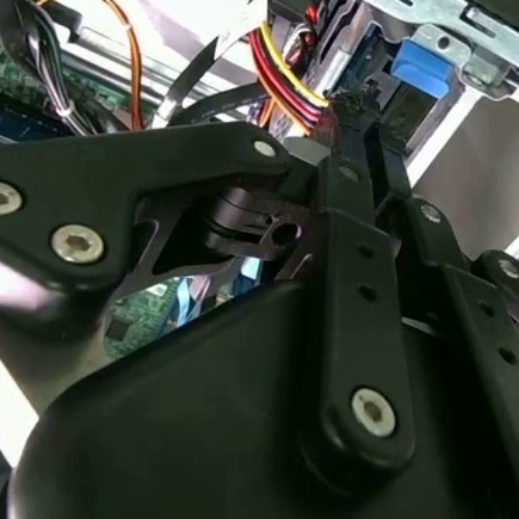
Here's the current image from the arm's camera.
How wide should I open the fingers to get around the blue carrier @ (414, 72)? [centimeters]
~1.2 cm

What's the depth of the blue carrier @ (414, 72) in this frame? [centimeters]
~15.4 cm

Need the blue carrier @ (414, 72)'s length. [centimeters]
~1.7 cm

